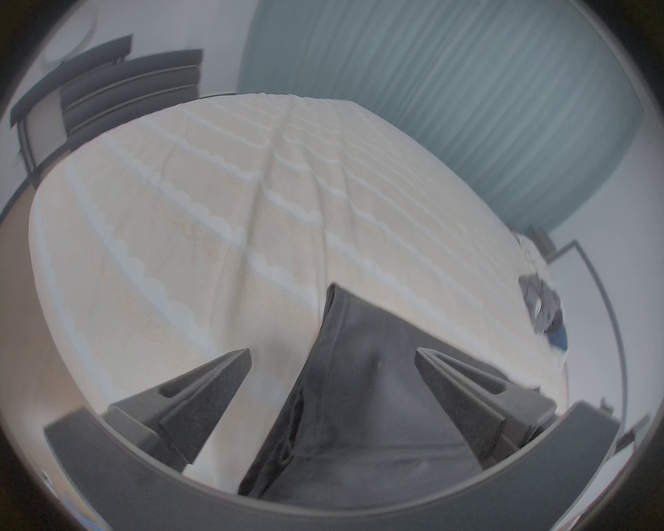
Input: Depth of pixel [433, 161] from the viewer, in inches?
Output: About 30.8 inches.
Input: How much distance separates the camera from pixel [446, 159], in inches?
Output: About 45.0 inches.
Input: Pick the farther one: pixel [486, 279] or pixel [341, 261].
Output: Pixel [486, 279].
Input: Figure out whether pixel [173, 206] or pixel [331, 151] is nearer the camera.
Output: Pixel [173, 206].
Input: Calculate the distance from pixel [331, 151] to pixel [433, 161]. I need it in inches.
Output: About 31.1 inches.
Input: How far away from the viewer does pixel [219, 354] sit, in inches?
Output: About 4.0 inches.
